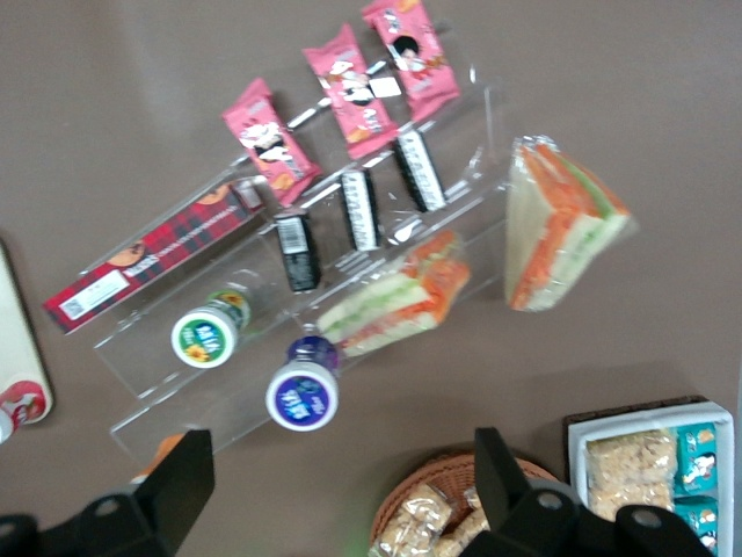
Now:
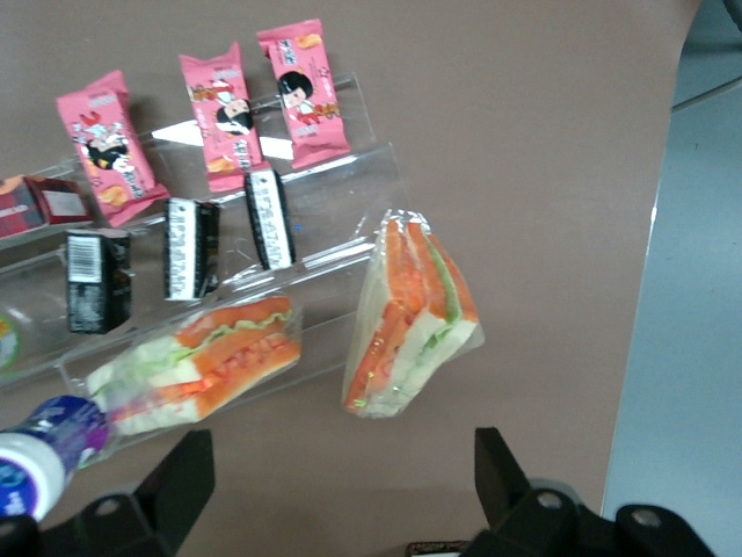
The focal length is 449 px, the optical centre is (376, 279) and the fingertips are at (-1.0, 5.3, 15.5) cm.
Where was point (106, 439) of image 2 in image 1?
[337, 362]
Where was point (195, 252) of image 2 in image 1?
[369, 211]
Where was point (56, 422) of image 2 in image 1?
[313, 353]
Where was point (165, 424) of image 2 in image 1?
[400, 337]
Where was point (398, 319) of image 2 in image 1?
[559, 226]
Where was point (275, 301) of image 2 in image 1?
[444, 235]
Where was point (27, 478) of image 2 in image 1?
[321, 387]
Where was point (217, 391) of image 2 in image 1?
[439, 305]
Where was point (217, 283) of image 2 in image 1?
[383, 232]
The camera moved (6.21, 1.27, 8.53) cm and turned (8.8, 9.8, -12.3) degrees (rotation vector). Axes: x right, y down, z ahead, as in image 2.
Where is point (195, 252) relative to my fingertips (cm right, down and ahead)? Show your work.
In image 1: (369, 211)
Lens distortion: small
Corrected for the turn = (369, 211) rotated by (-8.8, -9.8, 12.3) degrees = (300, 271)
Shift in x = 300 − 195 = 105 px
Pixels from centre = 300 − 376 = -76 px
Depth = (focal length × move right − pixels from centre × move ahead) ÷ shift = (449 × 6.21 − (-76) × 8.53) ÷ 105 = (2788.29 − (-648.28)) ÷ 105 = 3436.57 ÷ 105 = 32.7 cm
Right of the camera = (x − centre x) × depth ÷ focal length = (195 − 376) × 32.7 ÷ 449 = -13.2 cm
Down from the camera = (y − centre y) × depth ÷ focal length = (252 − 279) × 32.7 ÷ 449 = -2.0 cm
Offset = (right, down, depth) − fingertips = (-13.2, -2.0, 32.7) − (-1.0, 5.3, 15.5) = (-12.2, -7.3, 17.2) cm
Would closing now pinch that exact spot? no
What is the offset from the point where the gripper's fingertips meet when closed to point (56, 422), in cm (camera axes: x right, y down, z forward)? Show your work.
In image 1: (313, 353)
Lens distortion: small
Corrected for the turn = (313, 353) rotated by (-8.8, -9.8, 12.3) degrees = (205, 406)
Shift in x = 205 − 56 = 149 px
Pixels from centre = 205 − 376 = -171 px
Depth = (focal length × move right − pixels from centre × move ahead) ÷ shift = (449 × 6.21 − (-171) × 8.53) ÷ 149 = (2788.29 − (-1458.63)) ÷ 149 = 4246.92 ÷ 149 = 28.5 cm
Right of the camera ≈ -20.6 cm
Down from the camera ≈ 9.3 cm
Offset = (right, down, depth) − fingertips = (-20.6, 9.3, 28.5) − (-1.0, 5.3, 15.5) = (-19.6, 4.0, 13.0) cm
Would closing now pinch that exact spot? no
